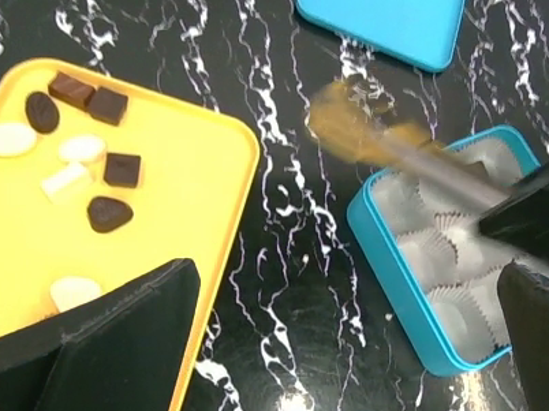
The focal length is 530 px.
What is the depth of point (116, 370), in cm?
10.0
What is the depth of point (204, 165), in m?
0.475
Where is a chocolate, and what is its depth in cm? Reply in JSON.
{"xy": [43, 112], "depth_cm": 43.7}
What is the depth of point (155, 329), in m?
0.119
